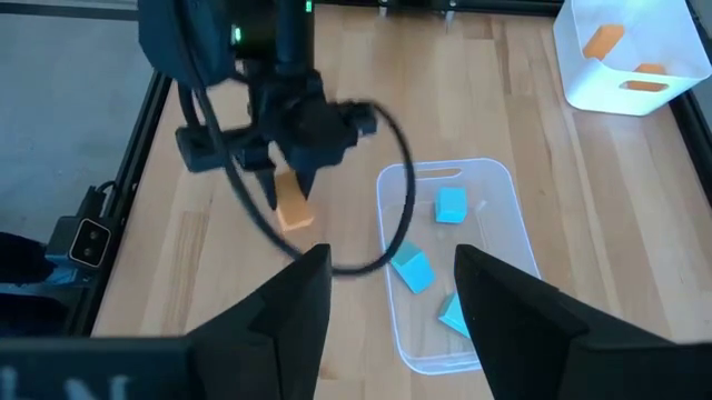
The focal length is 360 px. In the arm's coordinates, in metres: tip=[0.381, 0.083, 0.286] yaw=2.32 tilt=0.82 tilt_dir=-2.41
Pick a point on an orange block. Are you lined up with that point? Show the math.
Orange block: at (295, 216)
Where the gripper would land if lowered straight down: (359, 340)
Error right in the image: about -0.069 m
Error up in the image: about 0.118 m
Image right, in the arm's axes = (cos(yaw), sin(yaw)) = (cos(2.32), sin(2.32)) = (-0.681, 0.732)
Image up, in the arm's axes = (-sin(yaw), cos(yaw)) = (-0.732, -0.681)
Move = error right * image right + error up * image up = -0.069 * (-0.681, 0.732) + 0.118 * (-0.732, -0.681) = (-0.039, -0.131) m
Target = tip + move = (0.381, 0.083) + (-0.039, -0.131) = (0.342, -0.048) m
Length of the move = sqrt((-0.039)^2 + (-0.131)^2) = 0.137 m
Lined up (within 0.02 m)? 0.137 >= 0.02, so no
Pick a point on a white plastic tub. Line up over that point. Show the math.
White plastic tub: at (436, 350)
Where the gripper would land if lowered straight down: (359, 340)
Error right in the image: about 0.081 m
Error up in the image: about -0.010 m
Image right, in the arm's axes = (cos(yaw), sin(yaw)) = (cos(2.32), sin(2.32)) = (-0.681, 0.732)
Image up, in the arm's axes = (-sin(yaw), cos(yaw)) = (-0.732, -0.681)
Move = error right * image right + error up * image up = 0.081 * (-0.681, 0.732) + (-0.010) * (-0.732, -0.681) = (-0.048, 0.066) m
Target = tip + move = (0.381, 0.083) + (-0.048, 0.066) = (0.333, 0.149) m
Length of the move = sqrt((-0.048)^2 + 0.066^2) = 0.082 m
Lined up to begin with (within 0.02 m)? 0.082 >= 0.02, so no
